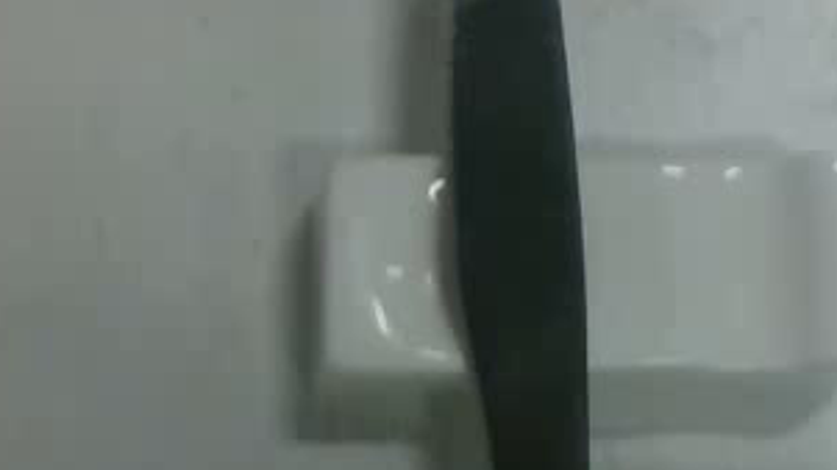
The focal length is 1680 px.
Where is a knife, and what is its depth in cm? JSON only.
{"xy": [515, 176], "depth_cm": 22.5}
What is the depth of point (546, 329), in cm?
22.0
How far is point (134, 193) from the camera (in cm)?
24.5
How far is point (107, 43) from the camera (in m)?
0.250
